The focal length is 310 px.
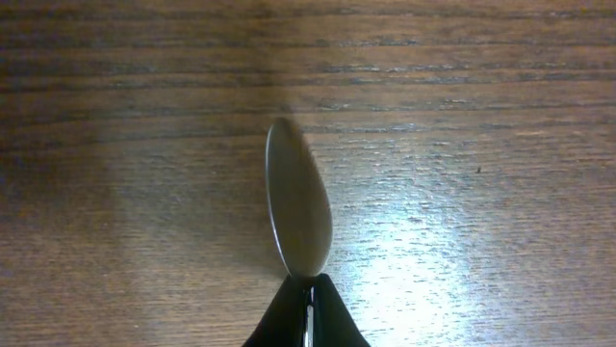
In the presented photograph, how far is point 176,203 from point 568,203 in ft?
0.39

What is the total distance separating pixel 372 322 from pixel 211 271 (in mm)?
59

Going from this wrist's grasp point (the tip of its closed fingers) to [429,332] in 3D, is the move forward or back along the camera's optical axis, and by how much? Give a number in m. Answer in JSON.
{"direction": "forward", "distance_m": 0.020}

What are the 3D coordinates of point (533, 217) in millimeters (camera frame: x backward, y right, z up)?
(-98, 72, -14)

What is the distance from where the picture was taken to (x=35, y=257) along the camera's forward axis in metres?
0.09

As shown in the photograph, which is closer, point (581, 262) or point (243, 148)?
point (243, 148)

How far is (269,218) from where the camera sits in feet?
0.30

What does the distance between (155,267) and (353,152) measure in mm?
70

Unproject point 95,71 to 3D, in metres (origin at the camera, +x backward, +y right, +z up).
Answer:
(-0.074, -0.050, 0.024)

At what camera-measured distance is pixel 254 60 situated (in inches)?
2.96

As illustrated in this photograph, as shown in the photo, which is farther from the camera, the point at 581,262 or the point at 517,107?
the point at 581,262

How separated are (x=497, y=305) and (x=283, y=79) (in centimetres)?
10.9

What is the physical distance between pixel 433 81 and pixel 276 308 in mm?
67

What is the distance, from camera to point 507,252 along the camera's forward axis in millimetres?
103

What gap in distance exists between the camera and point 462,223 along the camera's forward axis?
9.7 centimetres

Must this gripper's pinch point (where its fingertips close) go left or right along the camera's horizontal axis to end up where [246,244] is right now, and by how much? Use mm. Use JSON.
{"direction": "left", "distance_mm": 18}

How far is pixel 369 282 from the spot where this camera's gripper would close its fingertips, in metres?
0.02

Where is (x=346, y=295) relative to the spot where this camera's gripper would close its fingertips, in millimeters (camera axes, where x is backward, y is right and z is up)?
(-10, 14, -7)

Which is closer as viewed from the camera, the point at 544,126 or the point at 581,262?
the point at 544,126

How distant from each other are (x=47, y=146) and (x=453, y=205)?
11.4 centimetres

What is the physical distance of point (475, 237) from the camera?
100 mm

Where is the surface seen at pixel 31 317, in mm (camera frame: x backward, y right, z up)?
(-100, -89, -47)

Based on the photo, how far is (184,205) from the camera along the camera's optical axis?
89mm

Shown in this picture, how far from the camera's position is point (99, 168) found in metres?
0.08

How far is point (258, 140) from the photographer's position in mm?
83
